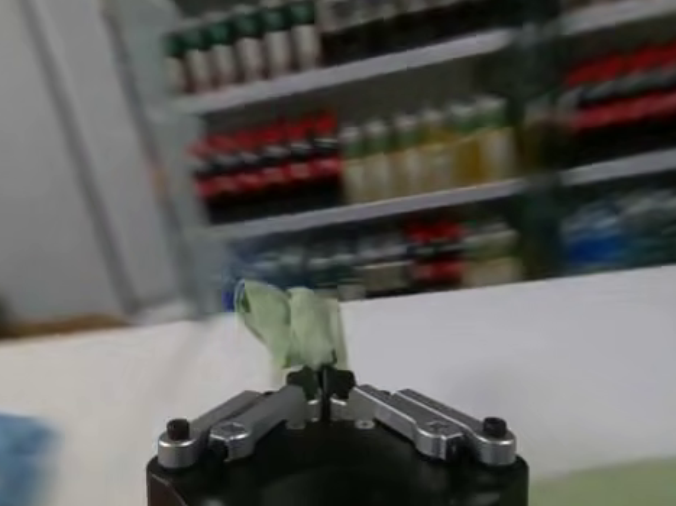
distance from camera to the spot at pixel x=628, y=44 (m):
1.5
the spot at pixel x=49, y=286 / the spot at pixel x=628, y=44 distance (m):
2.4
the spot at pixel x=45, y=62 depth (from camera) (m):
1.8
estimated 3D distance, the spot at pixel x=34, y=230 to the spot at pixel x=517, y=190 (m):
2.0
